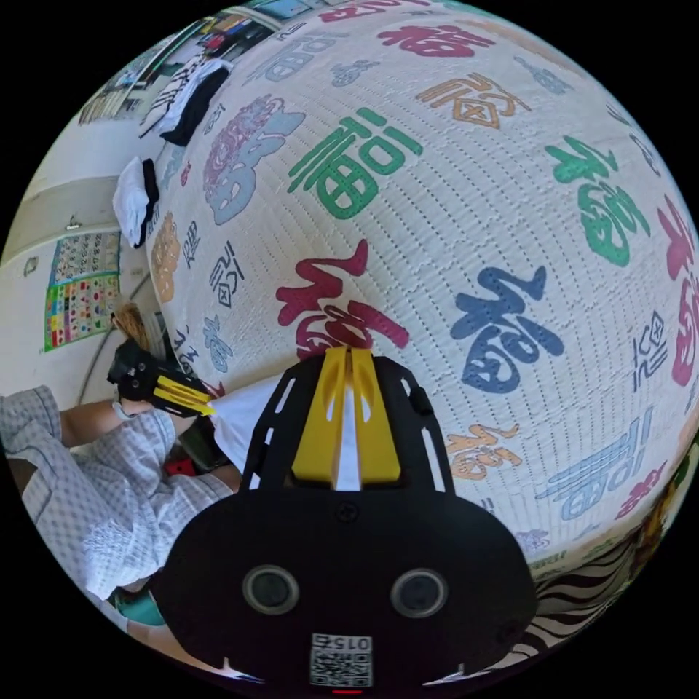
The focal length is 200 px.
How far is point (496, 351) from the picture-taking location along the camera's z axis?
0.11 m

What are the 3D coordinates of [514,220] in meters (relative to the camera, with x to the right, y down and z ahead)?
(0.098, -0.079, 0.083)

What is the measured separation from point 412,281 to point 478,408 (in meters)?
0.10

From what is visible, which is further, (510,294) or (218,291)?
(218,291)

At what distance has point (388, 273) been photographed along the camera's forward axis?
0.422 feet

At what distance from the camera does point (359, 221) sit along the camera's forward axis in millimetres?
126

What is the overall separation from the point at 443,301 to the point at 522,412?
3.91 inches

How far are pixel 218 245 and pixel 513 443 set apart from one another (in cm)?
35.8

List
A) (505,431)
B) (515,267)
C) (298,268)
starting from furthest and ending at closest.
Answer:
(298,268) > (505,431) > (515,267)

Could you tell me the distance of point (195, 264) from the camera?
0.23 metres

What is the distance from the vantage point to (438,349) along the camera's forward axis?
5.06 inches

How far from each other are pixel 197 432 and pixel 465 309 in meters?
0.83

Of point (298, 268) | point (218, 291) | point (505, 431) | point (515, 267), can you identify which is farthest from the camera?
point (218, 291)

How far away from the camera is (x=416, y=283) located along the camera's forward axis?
122mm

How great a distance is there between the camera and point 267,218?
0.515 ft

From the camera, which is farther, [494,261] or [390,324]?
[390,324]

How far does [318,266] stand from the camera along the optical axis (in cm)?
15.0

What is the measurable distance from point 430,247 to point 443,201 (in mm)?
32

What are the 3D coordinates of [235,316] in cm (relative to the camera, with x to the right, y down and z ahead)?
(-13.3, -4.2, 21.3)

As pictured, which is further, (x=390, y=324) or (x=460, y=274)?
(x=390, y=324)

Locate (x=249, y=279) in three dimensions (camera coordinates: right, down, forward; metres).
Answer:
(-0.104, -0.075, 0.186)

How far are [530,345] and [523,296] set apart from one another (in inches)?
1.23

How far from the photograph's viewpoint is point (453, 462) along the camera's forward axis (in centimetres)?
14.6
